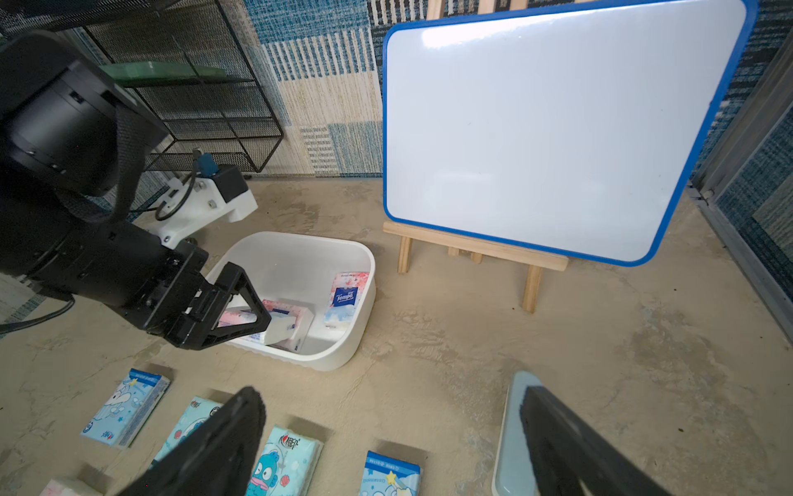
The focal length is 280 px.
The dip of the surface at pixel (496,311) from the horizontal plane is 0 degrees.
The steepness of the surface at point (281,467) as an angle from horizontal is 4 degrees.
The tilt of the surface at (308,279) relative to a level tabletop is 1 degree.
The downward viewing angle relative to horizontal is 46 degrees.
